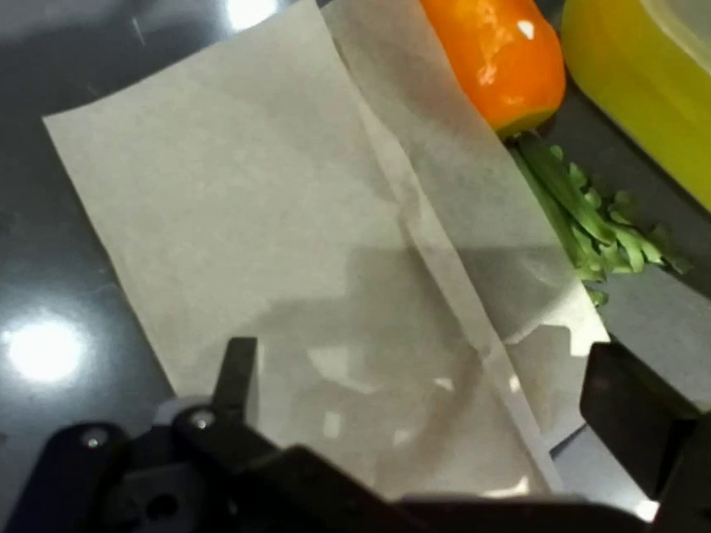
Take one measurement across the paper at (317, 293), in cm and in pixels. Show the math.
Actual span ≈ 9.5 cm
Edges: (165, 370), (442, 231)
Span in the image = sqrt((442 - 165)^2 + (370 - 231)^2) = 310 px
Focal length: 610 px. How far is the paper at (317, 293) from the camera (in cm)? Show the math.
Depth = focal length * actual span / span in the image = 610 * 9.5 / 310 = 18.7 cm
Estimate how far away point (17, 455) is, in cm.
19.1
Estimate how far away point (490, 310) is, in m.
0.18
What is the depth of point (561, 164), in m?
0.19
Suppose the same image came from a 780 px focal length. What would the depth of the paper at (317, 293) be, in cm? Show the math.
Depth = focal length * actual span / span in the image = 780 * 9.5 / 310 = 23.9 cm
